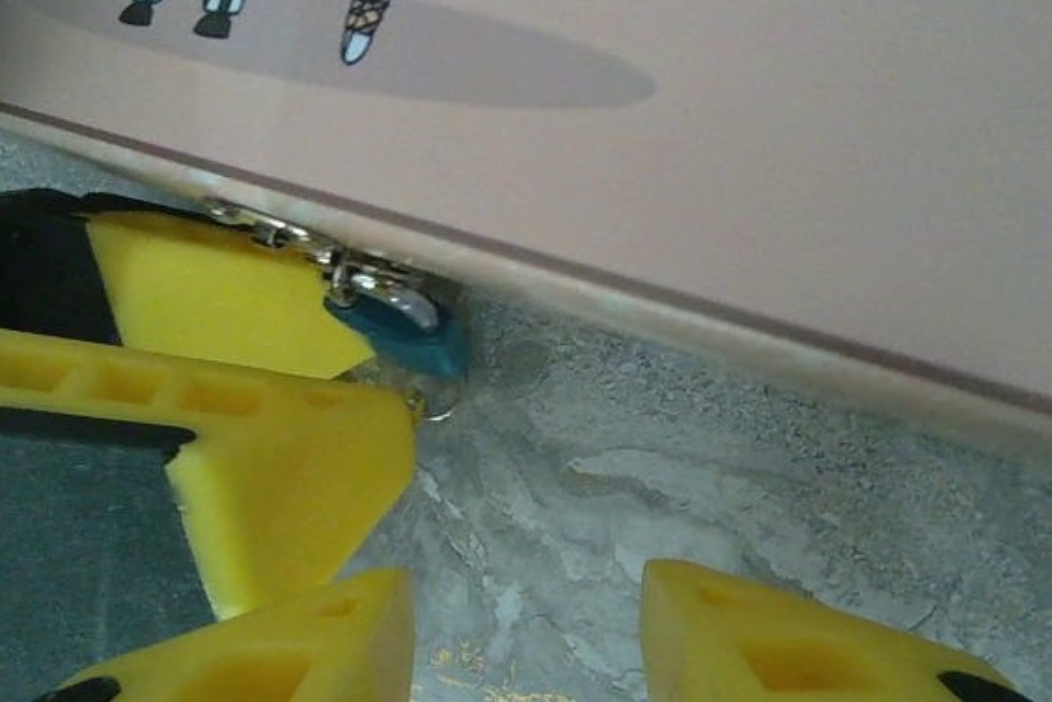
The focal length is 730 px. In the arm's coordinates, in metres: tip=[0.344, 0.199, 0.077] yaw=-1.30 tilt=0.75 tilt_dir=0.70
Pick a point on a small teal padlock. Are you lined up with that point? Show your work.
Small teal padlock: at (413, 342)
Spot straight below the gripper: (633, 557)
Error right in the image ≈ -0.036 m
Error up in the image ≈ 0.042 m
Image right, in the arm's axes = (cos(yaw), sin(yaw)) = (cos(-1.30), sin(-1.30)) = (0.267, -0.964)
Image up, in the arm's axes = (-sin(yaw), cos(yaw)) = (0.964, 0.267)
Move = error right · image right + error up · image up = -0.036 · (0.267, -0.964) + 0.042 · (0.964, 0.267) = (0.031, 0.046) m
Goal = tip + move = (0.344, 0.199) + (0.031, 0.046) = (0.375, 0.245) m
Length of the move = √(0.031² + 0.046²) = 0.055 m
Lined up (within 0.02 m)? 0.055 ≥ 0.02, so no
